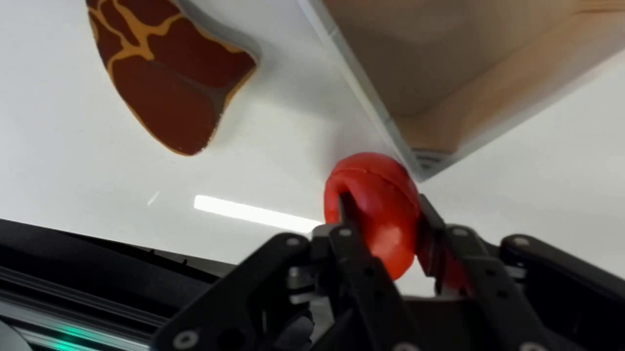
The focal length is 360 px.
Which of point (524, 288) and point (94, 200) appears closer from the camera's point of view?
point (524, 288)

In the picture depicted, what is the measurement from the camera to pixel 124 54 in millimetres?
169

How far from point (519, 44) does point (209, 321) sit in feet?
0.650

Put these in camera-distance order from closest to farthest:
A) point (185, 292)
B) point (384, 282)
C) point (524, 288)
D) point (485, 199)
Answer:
point (384, 282), point (524, 288), point (485, 199), point (185, 292)

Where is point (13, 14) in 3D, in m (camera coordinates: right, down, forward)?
(-0.140, -0.076, 0.167)

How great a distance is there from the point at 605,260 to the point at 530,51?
0.570ft

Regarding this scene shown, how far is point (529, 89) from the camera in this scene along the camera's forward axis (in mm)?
153

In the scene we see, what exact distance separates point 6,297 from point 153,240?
0.194 meters

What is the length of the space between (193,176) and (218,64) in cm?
6.8

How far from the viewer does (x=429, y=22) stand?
181 millimetres

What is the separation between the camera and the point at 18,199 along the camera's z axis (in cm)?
20.6

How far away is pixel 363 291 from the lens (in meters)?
0.089

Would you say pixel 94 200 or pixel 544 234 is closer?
pixel 94 200

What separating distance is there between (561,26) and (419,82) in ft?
0.251

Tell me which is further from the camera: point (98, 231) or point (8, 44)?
point (98, 231)

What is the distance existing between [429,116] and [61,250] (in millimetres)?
340

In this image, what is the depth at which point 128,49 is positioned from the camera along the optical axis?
0.551 ft

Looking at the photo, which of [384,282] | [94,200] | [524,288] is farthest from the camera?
[94,200]

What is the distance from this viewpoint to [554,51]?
172mm

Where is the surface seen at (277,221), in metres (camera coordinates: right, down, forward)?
(-0.023, 0.028, 0.223)

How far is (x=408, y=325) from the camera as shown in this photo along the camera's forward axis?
7.5cm

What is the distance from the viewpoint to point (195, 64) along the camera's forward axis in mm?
172

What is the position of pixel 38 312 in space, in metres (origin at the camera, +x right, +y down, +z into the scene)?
(-0.238, 0.117, 0.310)
